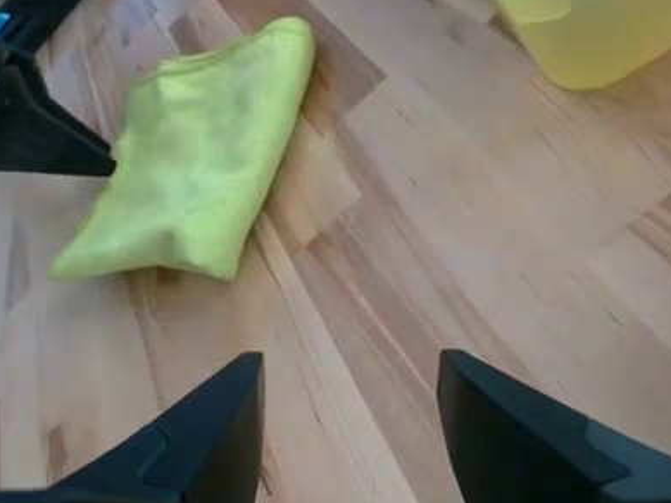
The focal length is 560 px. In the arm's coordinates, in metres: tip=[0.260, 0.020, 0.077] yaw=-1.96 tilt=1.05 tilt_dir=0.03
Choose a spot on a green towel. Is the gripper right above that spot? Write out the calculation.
Green towel: pixel (213, 111)
Going straight down, the gripper lands at: (510, 465)
Gap right in the picture ≈ -0.119 m
Gap up in the picture ≈ 0.208 m
Picture right, in the arm's axes = (cos(yaw), sin(yaw)) = (cos(-1.96), sin(-1.96)) = (-0.379, -0.925)
Picture up, in the arm's axes = (-sin(yaw), cos(yaw)) = (0.925, -0.379)
Move = gap right * picture right + gap up * picture up = -0.119 * (-0.379, -0.925) + 0.208 * (0.925, -0.379) = (0.238, 0.031) m
New position = tip + move = (0.260, 0.020) + (0.238, 0.031) = (0.498, 0.051) m
Distance to move = sqrt(0.238^2 + 0.031^2) = 0.240 m
Lined up (within 0.02 m)? 0.240 >= 0.02, so no
